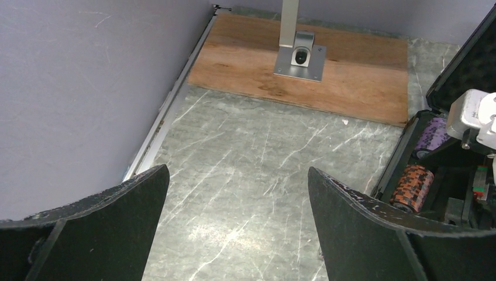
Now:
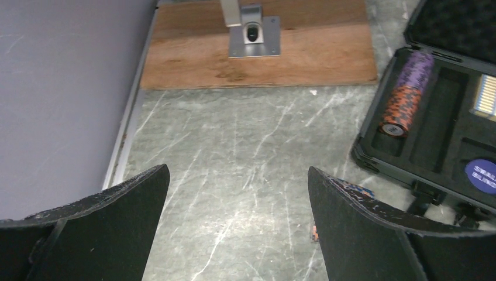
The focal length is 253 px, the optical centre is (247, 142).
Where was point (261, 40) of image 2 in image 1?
[307, 65]
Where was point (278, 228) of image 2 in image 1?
[289, 238]
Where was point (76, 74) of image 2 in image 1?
[138, 57]
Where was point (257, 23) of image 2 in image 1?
[307, 48]
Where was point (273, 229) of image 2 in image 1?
[284, 238]
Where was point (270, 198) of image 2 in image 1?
[287, 209]
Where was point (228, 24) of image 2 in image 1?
[281, 43]
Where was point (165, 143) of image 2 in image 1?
[199, 137]
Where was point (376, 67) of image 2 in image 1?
[407, 112]
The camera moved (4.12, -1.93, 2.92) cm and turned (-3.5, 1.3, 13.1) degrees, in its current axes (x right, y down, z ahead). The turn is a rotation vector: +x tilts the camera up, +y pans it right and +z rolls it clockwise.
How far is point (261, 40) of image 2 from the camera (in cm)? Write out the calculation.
In image 1: (307, 65)
Lens distortion: small
Without the rotation = (307, 65) rotated by (3.5, -1.3, -13.1) degrees = (281, 37)
Shift in x = 281 - 261 = 20 px
Pixels from centre = 281 - 247 = 34 px
Depth = (focal length * move right - pixels from centre * move ahead) / shift = (253 * 4.12 - 34 * 2.92) / 20 = (1042.36 - 99.28) / 20 = 943.08 / 20 = 47.2 cm
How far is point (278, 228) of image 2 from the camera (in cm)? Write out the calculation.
In image 1: (289, 238)
Lens distortion: small
Without the rotation = (289, 238) rotated by (3.5, -1.3, -13.1) degrees = (301, 209)
Shift in x = 301 - 278 = 23 px
Pixels from centre = 301 - 247 = 54 px
Depth = (focal length * move right - pixels from centre * move ahead) / shift = (253 * 4.12 - 54 * 2.92) / 23 = (1042.36 - 157.68) / 23 = 884.68 / 23 = 38.5 cm
